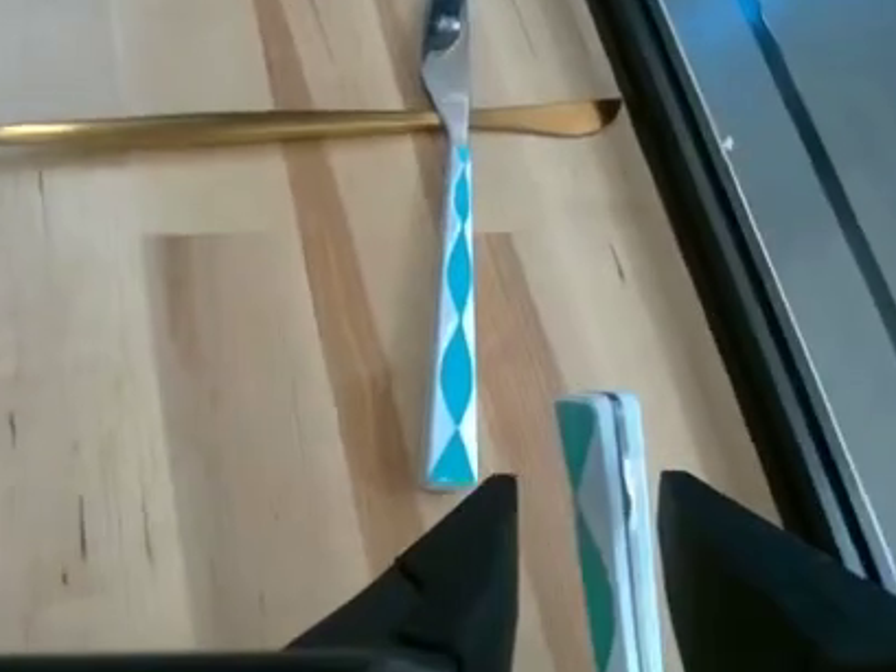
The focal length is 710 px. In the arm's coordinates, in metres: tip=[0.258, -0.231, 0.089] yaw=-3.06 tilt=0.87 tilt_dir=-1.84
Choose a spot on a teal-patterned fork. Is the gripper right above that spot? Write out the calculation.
Teal-patterned fork: at (450, 316)
Spot straight below the gripper: (595, 502)
Offset right in the image ≈ 0.000 m
Offset up in the image ≈ 0.082 m
Image right, in the arm's axes = (cos(yaw), sin(yaw)) = (cos(-3.06), sin(-3.06)) = (-0.997, -0.082)
Image up, in the arm's axes = (-sin(yaw), cos(yaw)) = (0.082, -0.997)
Move = offset right · image right + offset up · image up = 0.000 · (-0.997, -0.082) + 0.082 · (0.082, -0.997) = (0.007, -0.082) m
Goal = tip + move = (0.258, -0.231) + (0.007, -0.082) = (0.265, -0.313) m
Length of the move = √(0.007² + (-0.082)²) = 0.082 m
Lined up (within 0.02 m)? 0.082 ≥ 0.02, so no
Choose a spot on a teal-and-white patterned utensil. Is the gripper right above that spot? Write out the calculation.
Teal-and-white patterned utensil: at (603, 533)
Spot straight below the gripper: (595, 502)
Offset right in the image ≈ 0.001 m
Offset up in the image ≈ -0.004 m
Image right, in the arm's axes = (cos(yaw), sin(yaw)) = (cos(-3.06), sin(-3.06)) = (-0.997, -0.082)
Image up, in the arm's axes = (-sin(yaw), cos(yaw)) = (0.082, -0.997)
Move = offset right · image right + offset up · image up = 0.001 · (-0.997, -0.082) + (-0.004) · (0.082, -0.997) = (-0.001, 0.004) m
Goal = tip + move = (0.258, -0.231) + (-0.001, 0.004) = (0.257, -0.227) m
Length of the move = √((-0.001)² + 0.004²) = 0.004 m
Lined up (within 0.02 m)? 0.004 < 0.02, so yes
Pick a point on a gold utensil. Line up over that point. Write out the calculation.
Gold utensil: at (296, 125)
Spot straight below the gripper: (595, 502)
Offset right in the image ≈ -0.055 m
Offset up in the image ≈ 0.142 m
Image right, in the arm's axes = (cos(yaw), sin(yaw)) = (cos(-3.06), sin(-3.06)) = (-0.997, -0.082)
Image up, in the arm's axes = (-sin(yaw), cos(yaw)) = (0.082, -0.997)
Move = offset right · image right + offset up · image up = -0.055 · (-0.997, -0.082) + 0.142 · (0.082, -0.997) = (0.066, -0.137) m
Goal = tip + move = (0.258, -0.231) + (0.066, -0.137) = (0.324, -0.368) m
Length of the move = √(0.066² + (-0.137)²) = 0.152 m
Lined up to begin with (within 0.02 m)? 0.152 ≥ 0.02, so no
